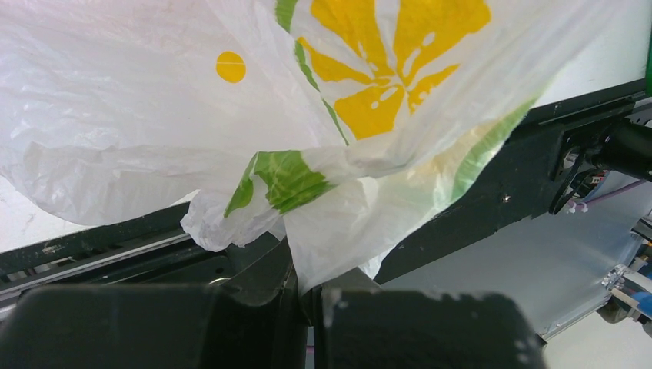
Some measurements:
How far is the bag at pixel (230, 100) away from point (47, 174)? 11.6 cm
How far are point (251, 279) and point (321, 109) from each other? 17.0 cm
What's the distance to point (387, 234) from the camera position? 9.4 cm
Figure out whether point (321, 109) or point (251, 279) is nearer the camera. point (251, 279)
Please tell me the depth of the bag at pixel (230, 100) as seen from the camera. 22.2 cm
